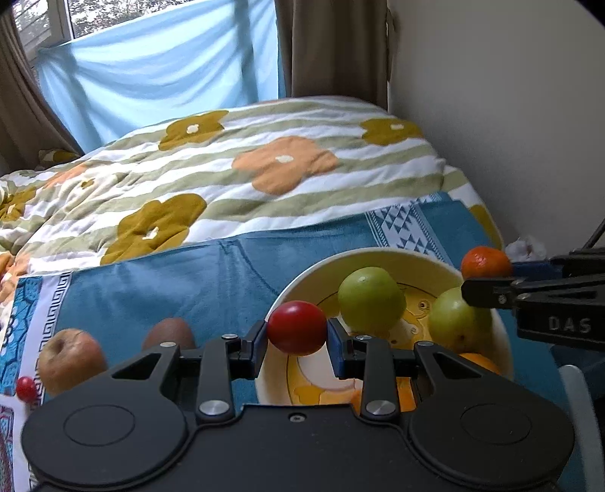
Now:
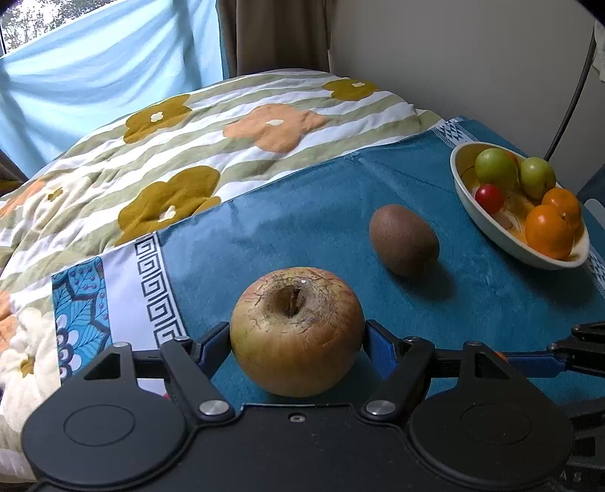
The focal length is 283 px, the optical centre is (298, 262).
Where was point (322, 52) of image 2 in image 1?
[381, 83]
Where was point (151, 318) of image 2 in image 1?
[44, 332]
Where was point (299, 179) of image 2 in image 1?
[165, 258]
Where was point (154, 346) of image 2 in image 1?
[38, 349]
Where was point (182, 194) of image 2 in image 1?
[169, 218]
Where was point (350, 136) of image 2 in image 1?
[352, 188]
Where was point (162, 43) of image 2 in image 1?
[222, 52]
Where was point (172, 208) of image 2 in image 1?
[156, 230]
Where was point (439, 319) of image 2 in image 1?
hidden
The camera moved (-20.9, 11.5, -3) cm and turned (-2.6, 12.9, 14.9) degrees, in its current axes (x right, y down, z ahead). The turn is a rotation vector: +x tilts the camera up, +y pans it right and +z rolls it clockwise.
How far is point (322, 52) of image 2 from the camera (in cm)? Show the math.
Match in image 1: (381, 83)
Lens distortion: too large to triangulate
Depth by eye ≈ 112.7 cm
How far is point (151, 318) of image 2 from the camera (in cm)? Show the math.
Match in image 1: (44, 332)
Lens distortion: too large to triangulate
Depth by eye ≈ 19.3 cm
